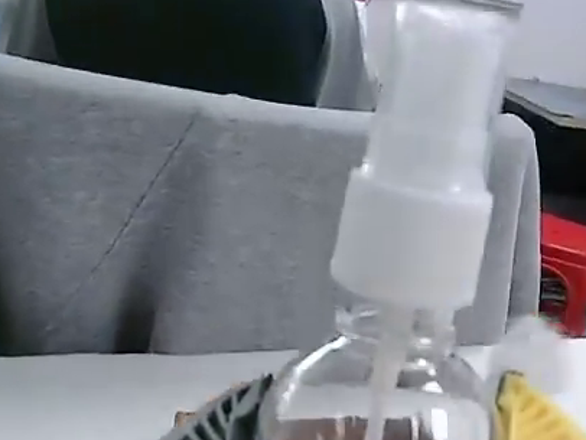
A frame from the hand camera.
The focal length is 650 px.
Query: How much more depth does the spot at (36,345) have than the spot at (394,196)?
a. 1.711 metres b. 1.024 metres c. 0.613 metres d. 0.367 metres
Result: d
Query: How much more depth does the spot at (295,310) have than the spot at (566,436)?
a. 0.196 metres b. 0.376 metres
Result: b
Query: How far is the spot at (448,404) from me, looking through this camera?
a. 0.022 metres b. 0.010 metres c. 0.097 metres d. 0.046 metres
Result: c
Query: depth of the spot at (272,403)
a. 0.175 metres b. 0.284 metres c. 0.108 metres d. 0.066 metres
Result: c
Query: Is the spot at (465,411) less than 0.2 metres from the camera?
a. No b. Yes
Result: b
